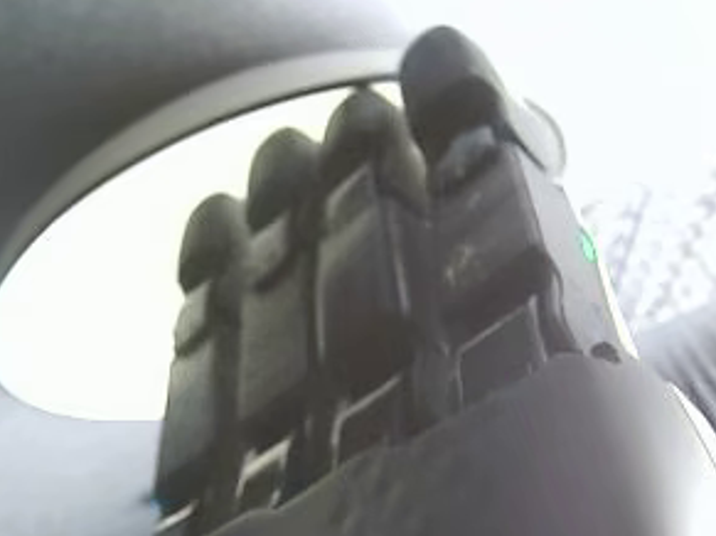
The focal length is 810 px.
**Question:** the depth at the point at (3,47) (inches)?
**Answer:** 6.7 inches

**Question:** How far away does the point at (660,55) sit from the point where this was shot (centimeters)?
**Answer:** 29.6 centimeters

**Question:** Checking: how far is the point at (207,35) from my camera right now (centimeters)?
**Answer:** 19.5 centimeters

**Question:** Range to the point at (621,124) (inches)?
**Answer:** 12.9 inches

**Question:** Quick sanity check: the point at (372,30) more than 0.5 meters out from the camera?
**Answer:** no

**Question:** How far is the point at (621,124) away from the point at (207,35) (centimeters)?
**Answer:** 18.6 centimeters

